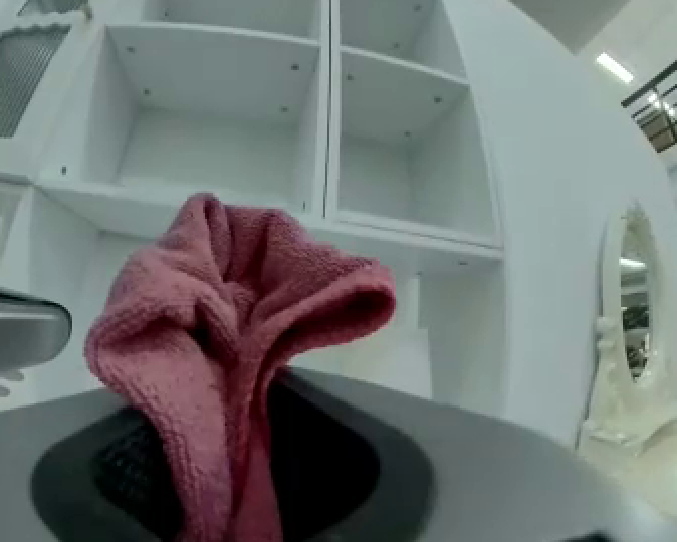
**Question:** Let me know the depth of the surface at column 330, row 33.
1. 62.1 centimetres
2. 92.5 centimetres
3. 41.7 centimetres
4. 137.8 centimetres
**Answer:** 3

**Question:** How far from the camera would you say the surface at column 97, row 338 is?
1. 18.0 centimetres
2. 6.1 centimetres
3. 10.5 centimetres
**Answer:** 2

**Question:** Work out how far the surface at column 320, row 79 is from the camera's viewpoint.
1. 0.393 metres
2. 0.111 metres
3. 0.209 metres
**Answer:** 1

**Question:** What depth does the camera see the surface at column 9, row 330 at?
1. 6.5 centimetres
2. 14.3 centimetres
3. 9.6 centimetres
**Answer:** 1

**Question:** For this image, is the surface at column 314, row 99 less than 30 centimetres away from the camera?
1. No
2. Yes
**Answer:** 1

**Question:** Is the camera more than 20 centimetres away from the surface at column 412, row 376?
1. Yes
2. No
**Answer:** 1

